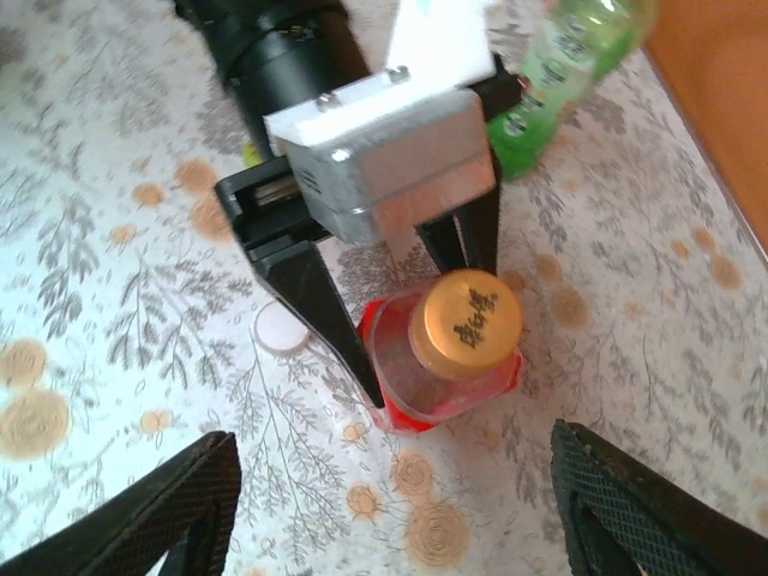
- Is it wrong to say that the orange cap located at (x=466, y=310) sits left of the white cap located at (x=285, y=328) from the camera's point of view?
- yes
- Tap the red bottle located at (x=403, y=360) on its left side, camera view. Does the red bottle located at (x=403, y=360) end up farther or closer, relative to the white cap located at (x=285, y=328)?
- farther
